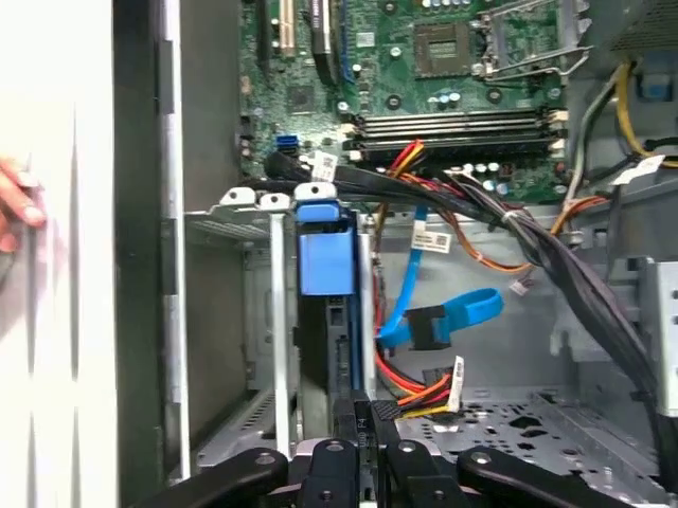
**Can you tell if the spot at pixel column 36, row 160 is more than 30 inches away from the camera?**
Nope

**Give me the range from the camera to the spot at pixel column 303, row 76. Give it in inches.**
Its depth is about 12.9 inches.

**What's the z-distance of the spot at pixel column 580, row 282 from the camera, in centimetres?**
It's 21.1 centimetres away.

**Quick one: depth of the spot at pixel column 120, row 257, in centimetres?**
The depth is 17.0 centimetres.

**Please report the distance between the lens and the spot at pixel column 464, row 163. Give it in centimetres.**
Estimated at 30.5 centimetres.

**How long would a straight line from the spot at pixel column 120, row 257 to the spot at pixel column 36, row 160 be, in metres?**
~0.279 metres

